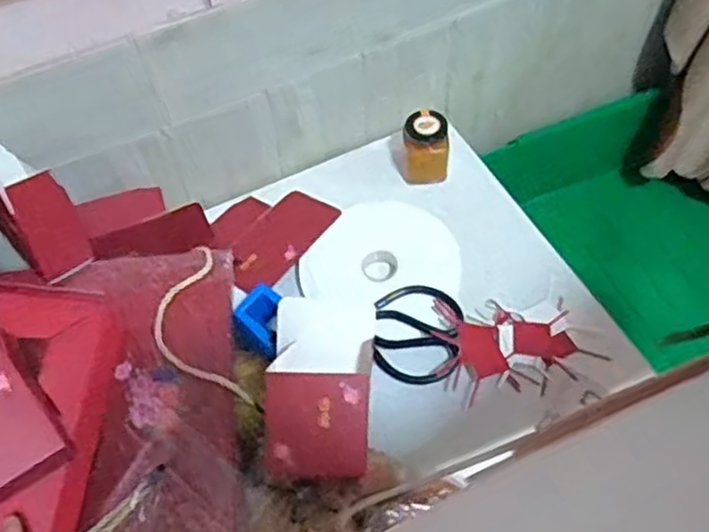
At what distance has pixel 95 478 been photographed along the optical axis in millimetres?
576

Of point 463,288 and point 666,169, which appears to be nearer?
point 463,288

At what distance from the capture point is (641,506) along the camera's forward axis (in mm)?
571

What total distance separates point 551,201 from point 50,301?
2.464ft

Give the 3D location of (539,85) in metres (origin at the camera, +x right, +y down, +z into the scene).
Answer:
(0.262, -0.254, 0.988)

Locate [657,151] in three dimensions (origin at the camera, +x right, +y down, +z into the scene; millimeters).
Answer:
(463, -174, 1067)

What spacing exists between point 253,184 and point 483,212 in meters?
0.276

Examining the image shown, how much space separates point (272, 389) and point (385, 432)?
0.552 feet

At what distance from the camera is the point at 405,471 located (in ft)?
2.110

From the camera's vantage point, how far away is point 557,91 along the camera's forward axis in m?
1.009

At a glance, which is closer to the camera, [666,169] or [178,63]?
[178,63]

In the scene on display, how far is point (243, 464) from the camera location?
0.591 m

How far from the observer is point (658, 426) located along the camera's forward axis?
1.854ft

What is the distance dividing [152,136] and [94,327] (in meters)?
0.230

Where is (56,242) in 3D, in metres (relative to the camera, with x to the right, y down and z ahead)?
(-0.274, -0.021, 0.651)

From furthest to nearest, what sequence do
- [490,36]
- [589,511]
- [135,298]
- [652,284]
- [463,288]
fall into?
[652,284], [490,36], [463,288], [135,298], [589,511]

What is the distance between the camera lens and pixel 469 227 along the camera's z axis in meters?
0.803

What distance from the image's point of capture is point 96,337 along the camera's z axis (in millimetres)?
604

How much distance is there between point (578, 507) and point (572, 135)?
644mm

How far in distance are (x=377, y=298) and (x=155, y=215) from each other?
9.75 inches

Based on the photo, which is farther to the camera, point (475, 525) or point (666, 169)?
point (666, 169)

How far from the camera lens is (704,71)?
0.959 m

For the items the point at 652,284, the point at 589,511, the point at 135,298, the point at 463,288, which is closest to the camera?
the point at 589,511
